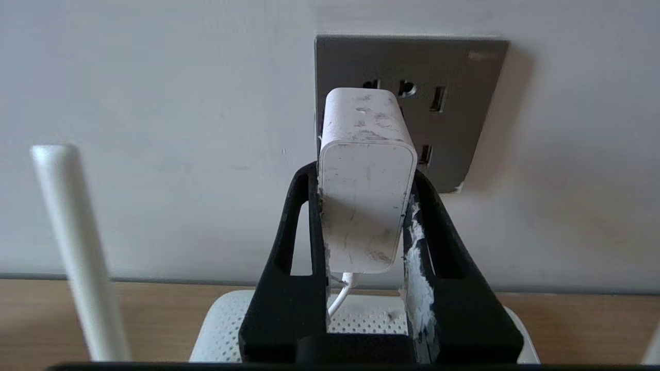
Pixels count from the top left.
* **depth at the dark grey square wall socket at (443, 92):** 17.7 cm.
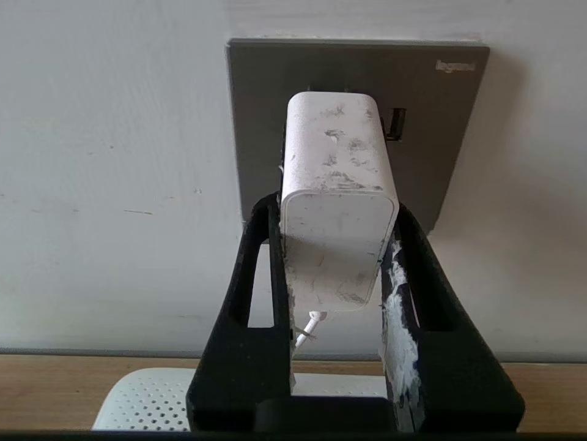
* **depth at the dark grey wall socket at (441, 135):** 16.1 cm.
